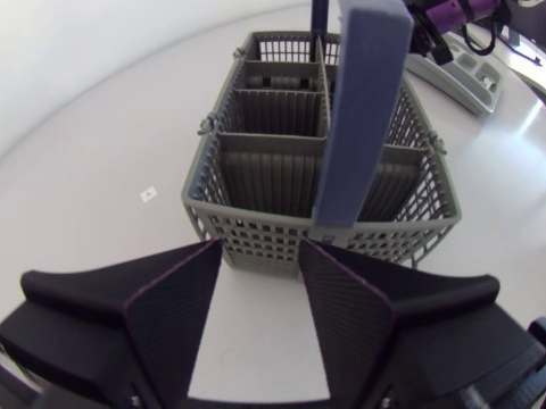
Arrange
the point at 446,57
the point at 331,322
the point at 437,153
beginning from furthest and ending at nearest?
the point at 446,57, the point at 437,153, the point at 331,322

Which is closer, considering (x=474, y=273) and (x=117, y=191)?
(x=474, y=273)

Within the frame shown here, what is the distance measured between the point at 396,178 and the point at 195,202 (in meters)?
0.130

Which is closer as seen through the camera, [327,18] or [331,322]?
[331,322]

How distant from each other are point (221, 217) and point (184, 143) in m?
0.211

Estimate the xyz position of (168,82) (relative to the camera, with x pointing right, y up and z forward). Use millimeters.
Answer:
(-182, 213, 390)

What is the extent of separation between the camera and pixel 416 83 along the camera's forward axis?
37.6cm

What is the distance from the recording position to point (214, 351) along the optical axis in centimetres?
18.6

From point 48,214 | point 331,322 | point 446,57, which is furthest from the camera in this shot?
point 48,214

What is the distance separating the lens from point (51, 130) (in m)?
0.353

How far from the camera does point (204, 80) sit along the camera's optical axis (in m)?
0.384

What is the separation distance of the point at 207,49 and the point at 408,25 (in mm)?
520

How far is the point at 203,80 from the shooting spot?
15.13 inches

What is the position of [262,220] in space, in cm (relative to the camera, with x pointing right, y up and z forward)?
(-0.5, -0.8, 12.5)

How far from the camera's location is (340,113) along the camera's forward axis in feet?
0.227

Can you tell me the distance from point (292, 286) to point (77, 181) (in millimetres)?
311

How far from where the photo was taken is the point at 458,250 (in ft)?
0.725

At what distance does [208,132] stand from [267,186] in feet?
0.195

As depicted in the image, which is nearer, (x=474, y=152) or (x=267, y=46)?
(x=267, y=46)

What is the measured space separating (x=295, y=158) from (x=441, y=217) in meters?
0.100

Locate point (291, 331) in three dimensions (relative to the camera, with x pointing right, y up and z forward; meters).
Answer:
(0.016, -0.105, 0.195)

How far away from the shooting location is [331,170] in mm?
88

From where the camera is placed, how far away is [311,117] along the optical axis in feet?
0.646
